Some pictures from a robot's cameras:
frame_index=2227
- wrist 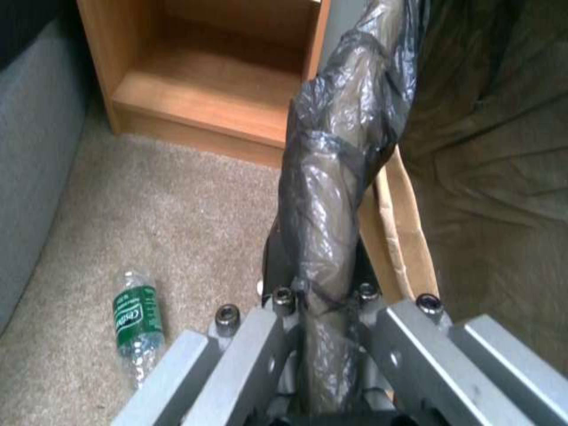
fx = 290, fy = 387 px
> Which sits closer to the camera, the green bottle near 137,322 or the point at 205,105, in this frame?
The green bottle near 137,322, it seems.
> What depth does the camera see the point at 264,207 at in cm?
The camera is 61.8 centimetres from the point at 264,207.
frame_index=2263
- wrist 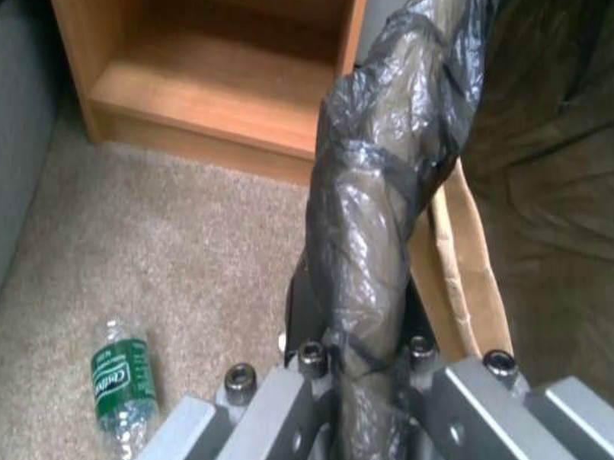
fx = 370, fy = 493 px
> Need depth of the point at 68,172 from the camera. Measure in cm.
About 60.7 centimetres from the camera.
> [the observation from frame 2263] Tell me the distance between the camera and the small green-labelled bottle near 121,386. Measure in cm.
Estimated at 40.6 centimetres.
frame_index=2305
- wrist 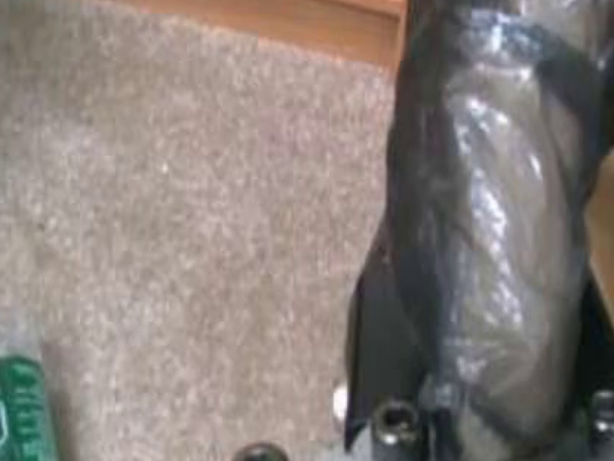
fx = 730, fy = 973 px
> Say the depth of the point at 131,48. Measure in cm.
64.3 centimetres.
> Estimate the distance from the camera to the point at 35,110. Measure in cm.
Depth: 60.8 centimetres.
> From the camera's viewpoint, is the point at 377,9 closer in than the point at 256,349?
No
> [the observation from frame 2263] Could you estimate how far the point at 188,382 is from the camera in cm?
About 47.9 centimetres.
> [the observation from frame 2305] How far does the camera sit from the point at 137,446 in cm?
Roughly 49.6 centimetres.
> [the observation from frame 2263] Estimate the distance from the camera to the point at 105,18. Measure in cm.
61.9 centimetres or so.
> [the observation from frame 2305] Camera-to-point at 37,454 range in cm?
About 44.4 centimetres.
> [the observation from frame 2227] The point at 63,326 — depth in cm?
44.9 centimetres from the camera.
